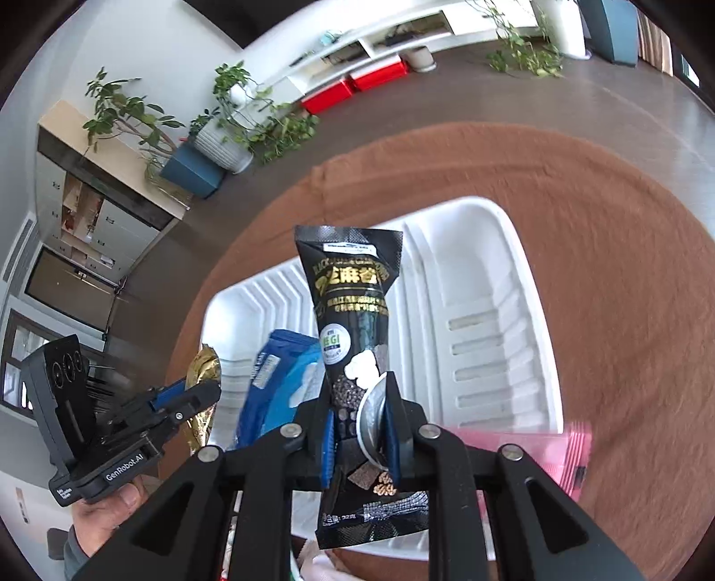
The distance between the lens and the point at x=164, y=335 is 173.2cm.
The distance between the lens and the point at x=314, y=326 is 21.1cm.
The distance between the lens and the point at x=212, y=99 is 148.3cm.
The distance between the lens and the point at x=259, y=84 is 133.0cm.
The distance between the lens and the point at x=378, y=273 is 9.9cm.
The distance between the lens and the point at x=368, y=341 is 8.9cm.
